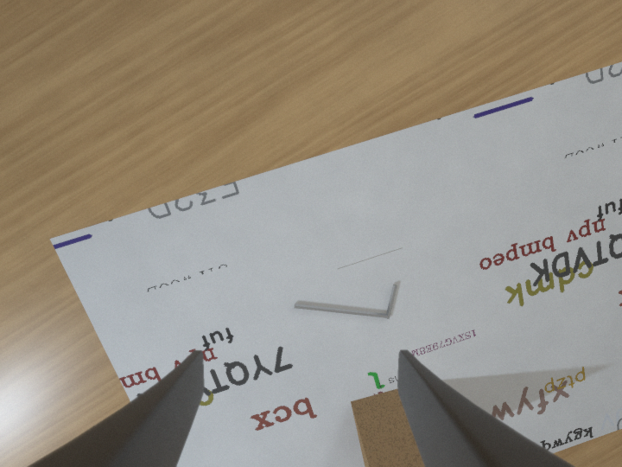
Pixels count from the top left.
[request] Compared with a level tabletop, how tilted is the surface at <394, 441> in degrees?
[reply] 55
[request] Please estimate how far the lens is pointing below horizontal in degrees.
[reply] 73
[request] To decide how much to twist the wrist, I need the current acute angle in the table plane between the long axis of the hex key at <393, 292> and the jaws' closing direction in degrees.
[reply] 10
